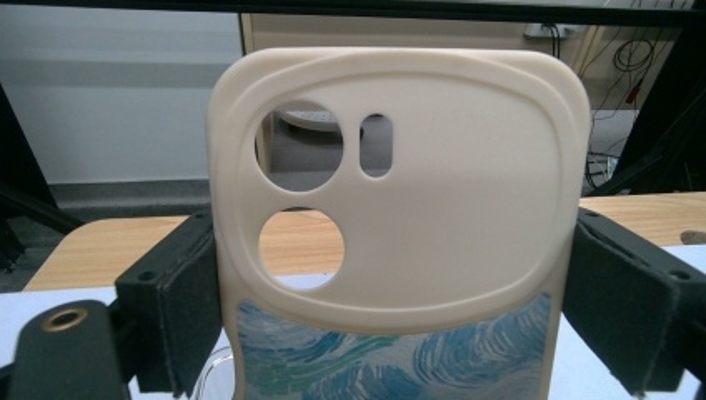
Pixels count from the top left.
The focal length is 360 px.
depth of pixel column 69, row 119: 113.5 centimeters
pixel column 345, row 25 vs pixel column 490, row 195 depth delta: 105.5 centimeters
pixel column 513, row 282 vs pixel column 92, row 34 closest: pixel column 513, row 282
